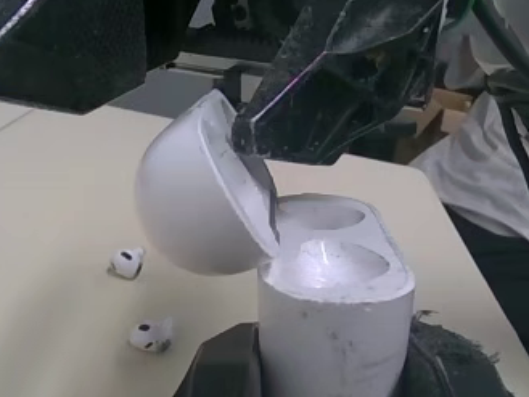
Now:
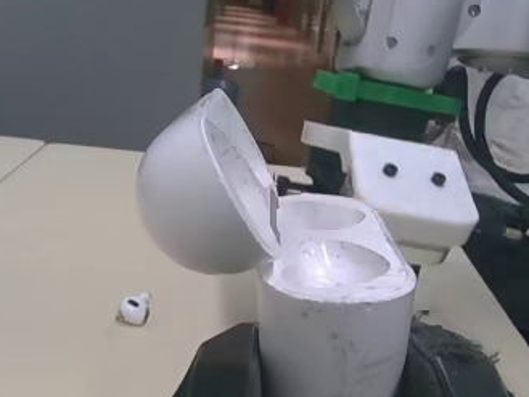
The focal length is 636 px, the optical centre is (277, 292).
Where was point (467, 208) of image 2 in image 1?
moved
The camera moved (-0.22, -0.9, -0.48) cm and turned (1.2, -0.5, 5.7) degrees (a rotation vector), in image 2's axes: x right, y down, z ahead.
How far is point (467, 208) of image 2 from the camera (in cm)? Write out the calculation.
Same point in image 1: it moved, so can't triangulate
Depth: about 24.4 cm
